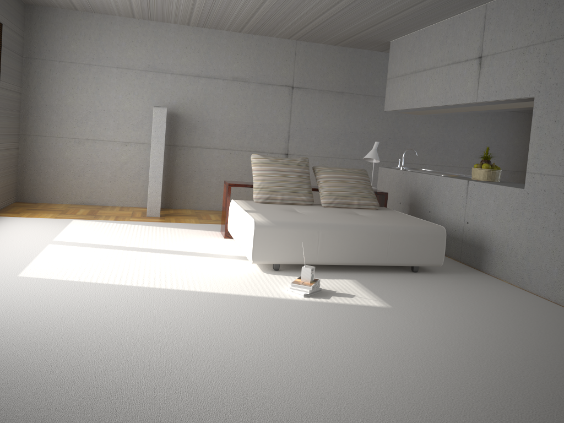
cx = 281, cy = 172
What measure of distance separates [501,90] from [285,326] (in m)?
3.76

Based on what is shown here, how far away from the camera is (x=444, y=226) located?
6374 mm

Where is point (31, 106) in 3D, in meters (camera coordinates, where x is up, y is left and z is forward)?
(1.06, 4.01, 7.78)

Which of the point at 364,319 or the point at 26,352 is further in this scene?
the point at 364,319

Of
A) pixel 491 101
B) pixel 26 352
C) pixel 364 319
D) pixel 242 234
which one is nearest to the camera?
pixel 26 352

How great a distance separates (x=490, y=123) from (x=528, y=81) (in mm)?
5068

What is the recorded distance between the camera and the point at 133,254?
509 cm

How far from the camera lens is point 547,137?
478cm

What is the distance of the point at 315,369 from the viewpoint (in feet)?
9.24

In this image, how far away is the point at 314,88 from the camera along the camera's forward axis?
8904 millimetres

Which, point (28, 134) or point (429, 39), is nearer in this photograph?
point (429, 39)

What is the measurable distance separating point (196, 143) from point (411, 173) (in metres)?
3.66

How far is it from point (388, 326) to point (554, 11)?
3.52m

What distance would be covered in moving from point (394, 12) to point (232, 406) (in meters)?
5.56

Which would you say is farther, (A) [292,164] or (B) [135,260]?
(A) [292,164]

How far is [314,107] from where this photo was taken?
29.3 feet

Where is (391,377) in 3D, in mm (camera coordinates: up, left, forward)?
(-1174, -628, 2795)

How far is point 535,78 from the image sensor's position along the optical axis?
4.99 m

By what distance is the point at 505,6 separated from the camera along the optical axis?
5489mm

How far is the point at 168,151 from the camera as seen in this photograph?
8361mm

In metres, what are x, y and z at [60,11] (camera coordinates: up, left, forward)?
(2.57, 3.53, 7.78)

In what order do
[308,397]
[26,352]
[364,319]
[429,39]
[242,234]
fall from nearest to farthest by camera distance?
[308,397] → [26,352] → [364,319] → [242,234] → [429,39]

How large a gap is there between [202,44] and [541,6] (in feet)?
17.3
